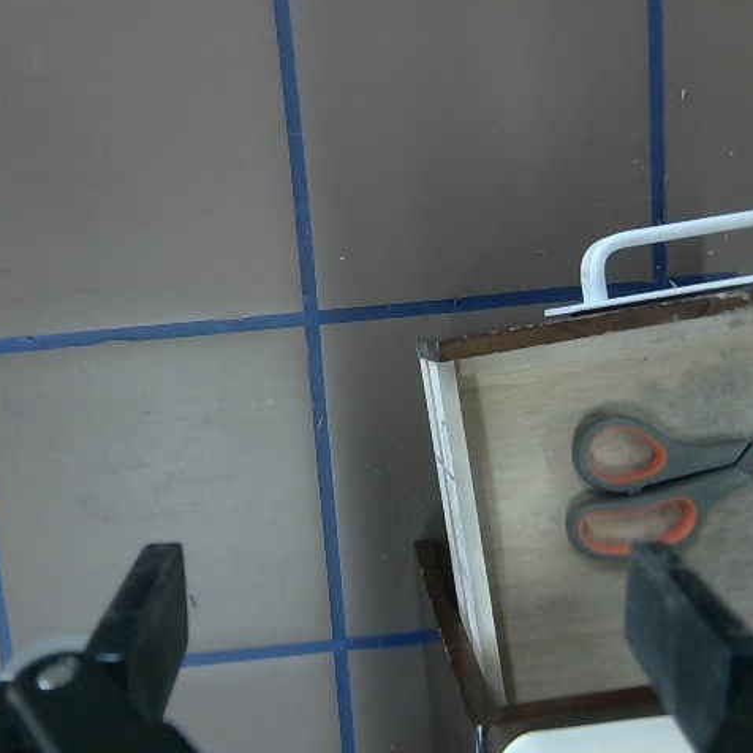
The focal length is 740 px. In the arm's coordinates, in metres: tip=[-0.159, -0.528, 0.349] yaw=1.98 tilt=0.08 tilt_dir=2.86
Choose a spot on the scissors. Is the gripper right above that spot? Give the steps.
Scissors: at (668, 483)
Spot straight below the gripper: (354, 356)
Offset right in the picture ≈ 0.162 m
Offset up in the picture ≈ -0.055 m
Picture right, in the arm's axes = (cos(yaw), sin(yaw)) = (cos(1.98), sin(1.98)) = (-0.398, 0.917)
Picture up, in the arm's axes = (-sin(yaw), cos(yaw)) = (-0.917, -0.398)
Move = offset right × picture right + offset up × picture up = 0.162 × (-0.398, 0.917) + (-0.055) × (-0.917, -0.398) = (-0.014, 0.170) m
Goal = tip + move = (-0.159, -0.528) + (-0.014, 0.170) = (-0.173, -0.358) m
Distance to move = √((-0.014)² + 0.170²) = 0.171 m
Lined up (within 0.02 m)? 0.171 ≥ 0.02, so no
